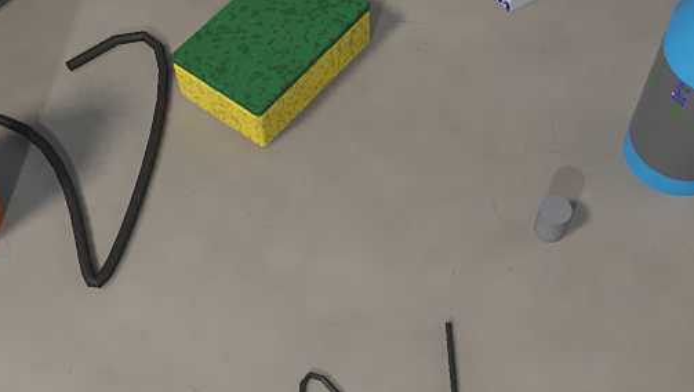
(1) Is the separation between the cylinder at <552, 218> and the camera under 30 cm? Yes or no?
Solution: No.
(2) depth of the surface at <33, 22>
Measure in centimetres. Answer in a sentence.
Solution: Its depth is about 59.1 cm.
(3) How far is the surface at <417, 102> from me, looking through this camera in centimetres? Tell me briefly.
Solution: 55.5 cm.
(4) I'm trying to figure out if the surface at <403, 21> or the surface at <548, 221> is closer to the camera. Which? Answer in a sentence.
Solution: That would be the surface at <548, 221>.
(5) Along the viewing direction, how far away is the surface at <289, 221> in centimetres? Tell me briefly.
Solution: Estimated at 51.6 cm.
